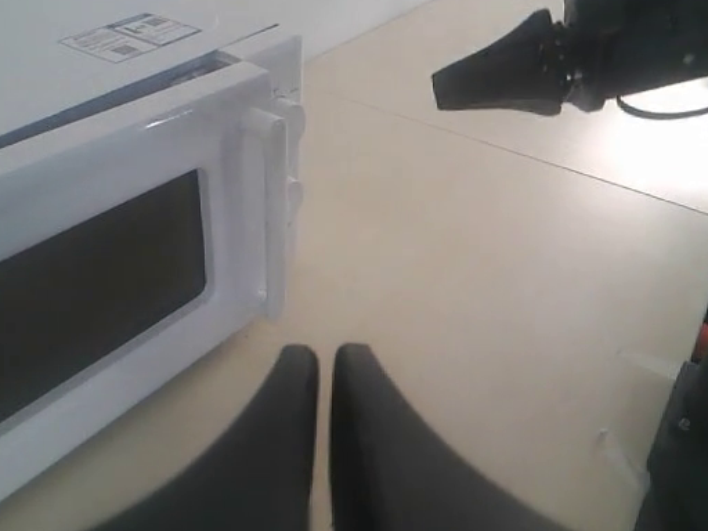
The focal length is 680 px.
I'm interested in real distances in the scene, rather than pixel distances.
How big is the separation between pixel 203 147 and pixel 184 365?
0.208m

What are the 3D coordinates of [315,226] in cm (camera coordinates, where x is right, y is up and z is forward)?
(-4.5, 4.6, 79.8)

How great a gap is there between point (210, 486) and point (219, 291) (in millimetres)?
549

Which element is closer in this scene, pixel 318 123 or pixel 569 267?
pixel 569 267

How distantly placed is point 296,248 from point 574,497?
380 millimetres

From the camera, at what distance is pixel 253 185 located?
57.4cm

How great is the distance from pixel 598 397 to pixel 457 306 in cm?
15.6

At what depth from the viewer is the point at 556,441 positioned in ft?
1.867

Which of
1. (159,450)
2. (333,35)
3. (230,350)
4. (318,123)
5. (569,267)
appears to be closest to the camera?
(159,450)

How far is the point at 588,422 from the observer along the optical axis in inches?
23.08

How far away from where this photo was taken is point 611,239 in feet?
2.612

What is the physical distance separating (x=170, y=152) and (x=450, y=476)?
44.5 cm

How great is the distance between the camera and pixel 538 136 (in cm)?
99.7

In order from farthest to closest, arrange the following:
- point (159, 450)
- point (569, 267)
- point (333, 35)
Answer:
point (333, 35), point (569, 267), point (159, 450)

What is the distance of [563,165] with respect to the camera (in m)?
0.934

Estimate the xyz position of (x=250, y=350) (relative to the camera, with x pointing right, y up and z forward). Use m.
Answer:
(-0.096, -0.079, 0.633)

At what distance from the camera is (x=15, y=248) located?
409 mm

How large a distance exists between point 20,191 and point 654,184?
2.537ft

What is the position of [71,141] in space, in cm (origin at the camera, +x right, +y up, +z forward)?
(-17.6, 7.7, 41.8)

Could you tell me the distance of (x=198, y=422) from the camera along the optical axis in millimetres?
565

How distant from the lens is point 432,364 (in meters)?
0.629

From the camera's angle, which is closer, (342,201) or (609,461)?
(609,461)

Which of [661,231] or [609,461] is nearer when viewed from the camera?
[609,461]
